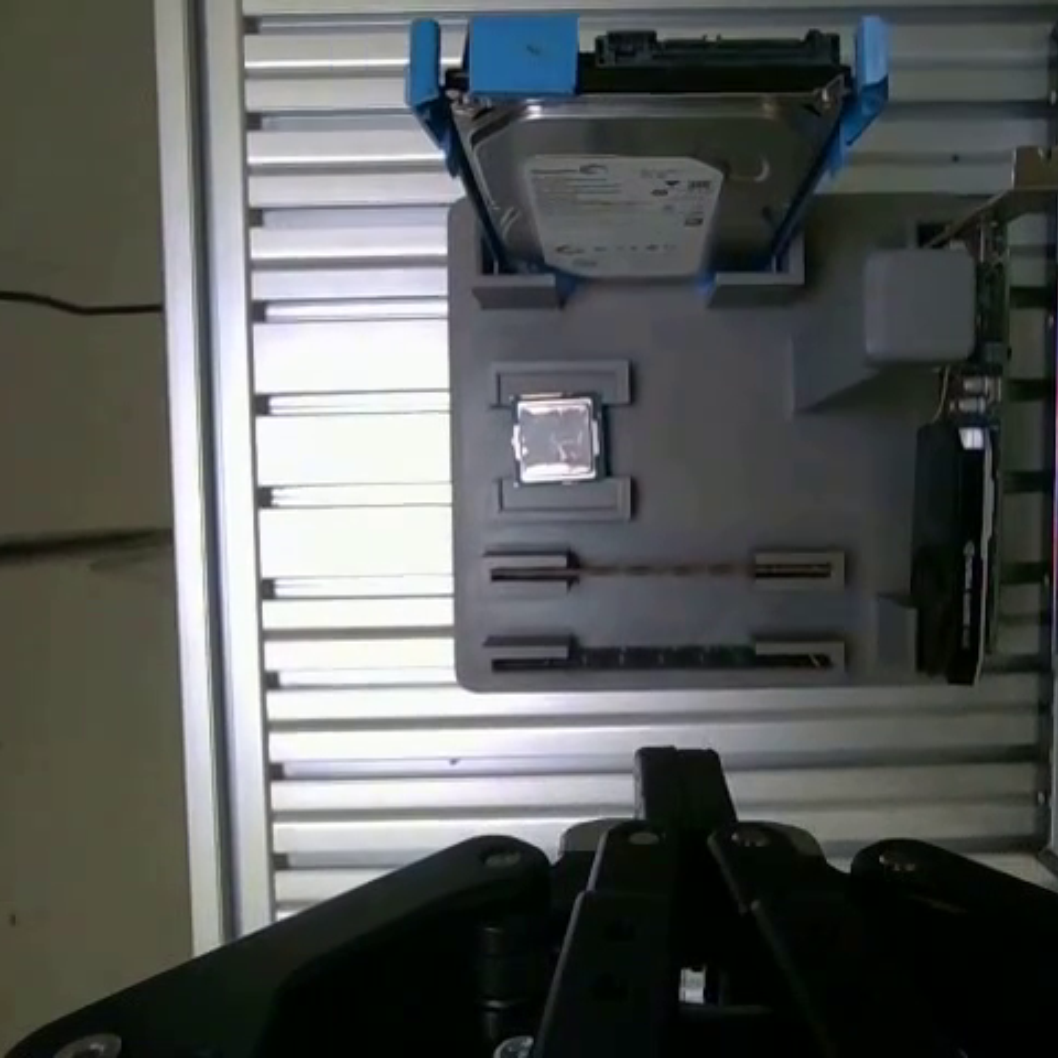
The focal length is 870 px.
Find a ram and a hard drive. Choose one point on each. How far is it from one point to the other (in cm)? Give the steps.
Ram: pixel (660, 653), depth ≈ 36.6 cm
Hard drive: pixel (638, 186), depth ≈ 25.9 cm
Offset in the image plane ≈ 15.4 cm
Depth offset = 36.6 - 25.9 = 10.7 cm
Straight-line distance = sqrt(offset in the image plane^2 + depth offset^2) = sqrt(15.4^2 + 10.7^2) = 18.8 cm
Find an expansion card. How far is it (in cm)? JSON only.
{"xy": [951, 554], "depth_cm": 30.1}
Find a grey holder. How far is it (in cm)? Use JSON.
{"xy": [660, 472], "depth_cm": 36.3}
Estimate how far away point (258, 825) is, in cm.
37.6
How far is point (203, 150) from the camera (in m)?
0.364
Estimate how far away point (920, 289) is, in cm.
22.5
